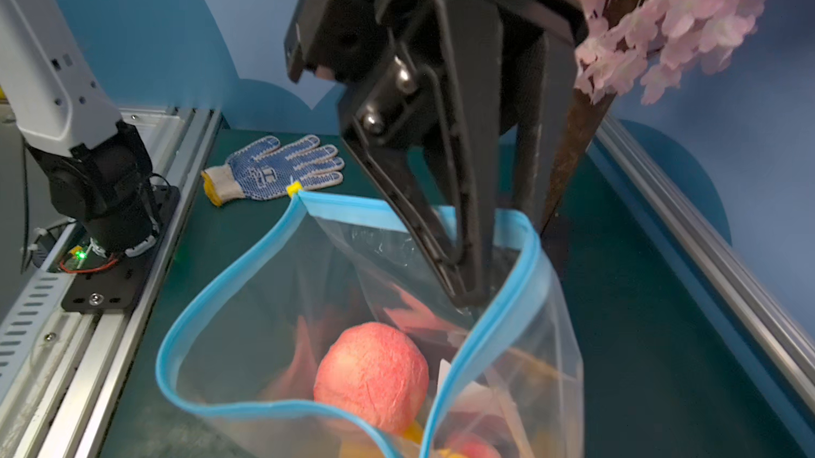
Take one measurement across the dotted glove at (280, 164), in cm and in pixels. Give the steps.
Real size: about 23.2 cm
Edges: (204, 181), (337, 153)
Size in pixels = sqrt((337 - 204)^2 + (181 - 153)^2) = 136 px
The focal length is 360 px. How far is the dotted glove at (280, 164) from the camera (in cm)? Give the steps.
Depth = focal length * real size / size in pixels = 360 * 23.2 / 136 = 61.4 cm
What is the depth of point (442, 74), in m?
0.122
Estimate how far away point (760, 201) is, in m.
0.470
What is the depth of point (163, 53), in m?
0.616
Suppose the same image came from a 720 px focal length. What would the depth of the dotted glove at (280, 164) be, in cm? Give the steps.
Depth = focal length * real size / size in pixels = 720 * 23.2 / 136 = 122.8 cm
